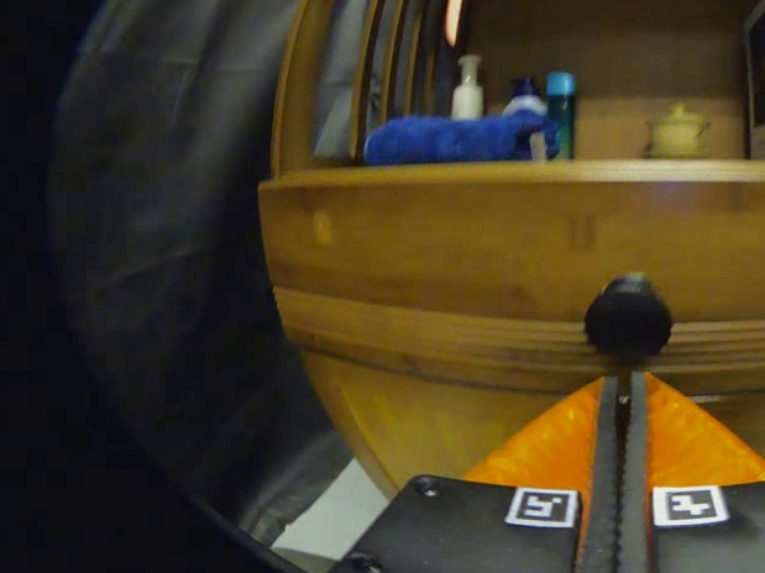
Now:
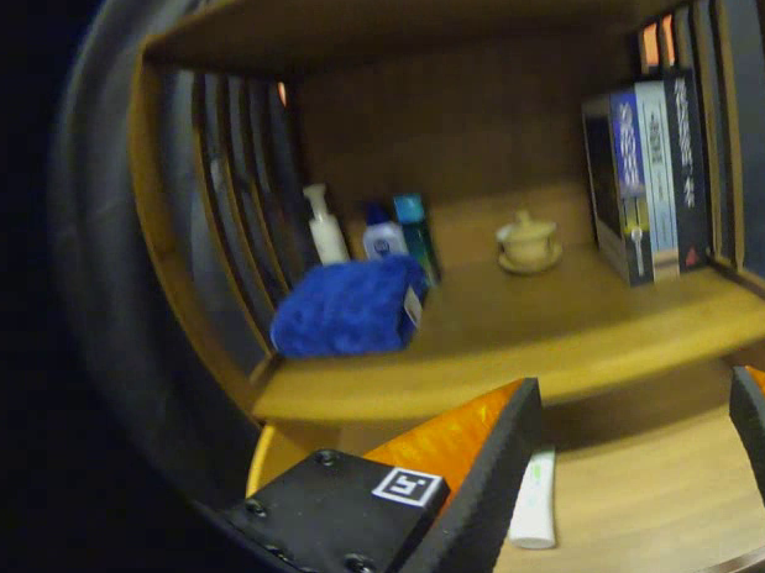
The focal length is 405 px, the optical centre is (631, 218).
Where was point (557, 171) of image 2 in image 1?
[716, 85]
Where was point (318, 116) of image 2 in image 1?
[488, 10]
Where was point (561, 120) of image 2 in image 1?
[724, 37]
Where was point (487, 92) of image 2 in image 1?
[658, 6]
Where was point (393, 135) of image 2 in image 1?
[559, 32]
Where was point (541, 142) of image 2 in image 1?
[706, 56]
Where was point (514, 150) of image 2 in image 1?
[678, 59]
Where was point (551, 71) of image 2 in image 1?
out of view
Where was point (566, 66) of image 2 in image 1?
out of view
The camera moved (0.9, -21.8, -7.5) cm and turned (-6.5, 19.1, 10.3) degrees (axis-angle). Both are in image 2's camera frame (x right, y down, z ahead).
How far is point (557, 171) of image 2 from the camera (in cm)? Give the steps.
Same point in image 1: (716, 85)
Lens distortion: too large to triangulate
Depth ≈ 63.3 cm
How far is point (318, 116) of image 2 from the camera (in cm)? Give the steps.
Same point in image 1: (488, 10)
Lens distortion: too large to triangulate
Depth ≈ 48.7 cm
